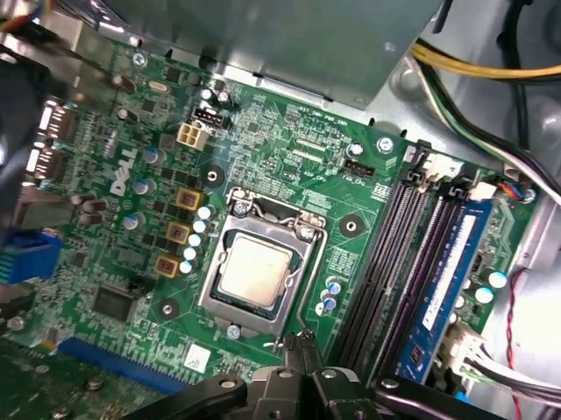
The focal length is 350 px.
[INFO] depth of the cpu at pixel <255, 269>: 7 inches
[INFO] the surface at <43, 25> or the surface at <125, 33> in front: the surface at <43, 25>
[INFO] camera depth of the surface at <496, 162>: 7 inches
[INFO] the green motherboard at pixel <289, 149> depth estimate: 7 inches
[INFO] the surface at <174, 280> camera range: 7 inches
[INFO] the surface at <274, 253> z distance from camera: 7 inches
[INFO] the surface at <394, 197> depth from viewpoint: 7 inches
